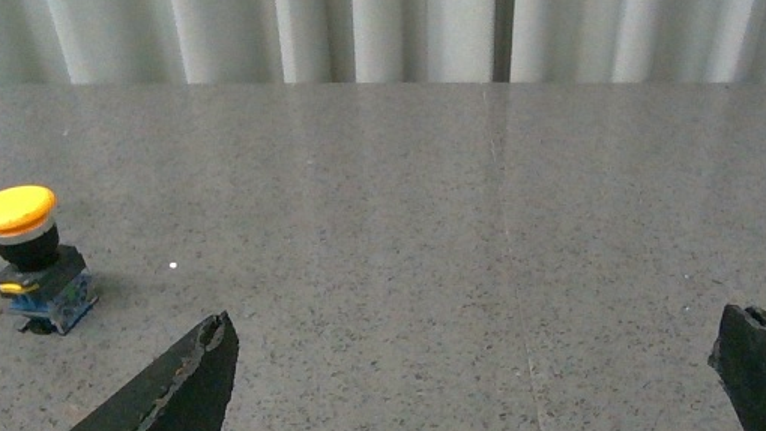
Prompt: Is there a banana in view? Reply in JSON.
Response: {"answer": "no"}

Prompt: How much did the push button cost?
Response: I can't tell its price from the photo.

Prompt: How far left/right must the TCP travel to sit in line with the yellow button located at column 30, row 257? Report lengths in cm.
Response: 20.7 cm to the left

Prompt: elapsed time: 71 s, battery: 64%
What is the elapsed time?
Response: The elapsed time is 71 s.

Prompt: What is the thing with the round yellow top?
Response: a push button switch

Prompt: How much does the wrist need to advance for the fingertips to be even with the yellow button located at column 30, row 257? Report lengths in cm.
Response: approximately 17.5 cm

